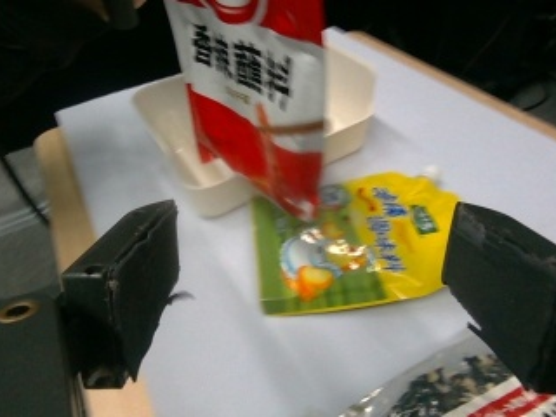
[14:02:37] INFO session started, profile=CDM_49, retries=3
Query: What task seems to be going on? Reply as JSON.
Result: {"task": "moving packaged goods into or out of a white container"}
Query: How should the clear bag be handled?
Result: Grip gently, avoid tearing it
Query: Camera distance of the point at (511, 311), in centimeters? No need to be exact.
Result: 7 cm from the camera.
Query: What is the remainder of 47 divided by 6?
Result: It's 5
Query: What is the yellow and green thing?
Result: It is a flexible plastic pouch with printed pictures and Chinese text.
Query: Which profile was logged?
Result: The logged profile was CDM_49.
